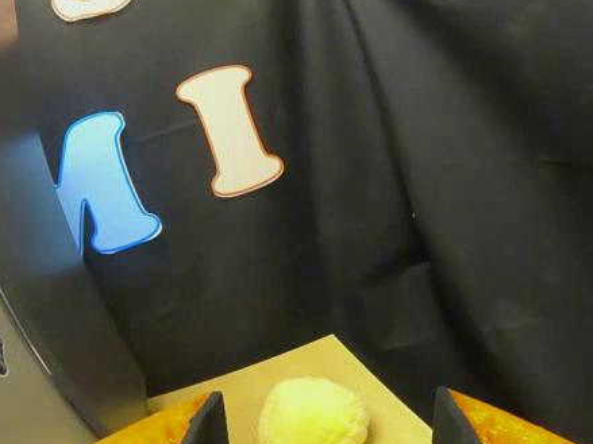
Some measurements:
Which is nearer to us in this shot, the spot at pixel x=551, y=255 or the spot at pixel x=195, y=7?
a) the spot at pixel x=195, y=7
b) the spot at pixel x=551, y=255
b
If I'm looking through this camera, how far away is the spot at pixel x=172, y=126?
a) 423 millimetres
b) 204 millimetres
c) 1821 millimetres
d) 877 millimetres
d
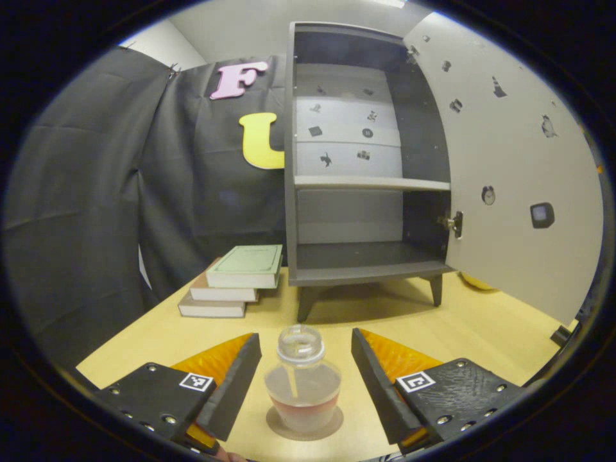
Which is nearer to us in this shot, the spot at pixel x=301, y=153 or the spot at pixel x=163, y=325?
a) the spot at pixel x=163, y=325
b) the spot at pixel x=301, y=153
a
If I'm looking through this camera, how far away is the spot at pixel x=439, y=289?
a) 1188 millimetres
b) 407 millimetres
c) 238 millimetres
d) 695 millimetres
b
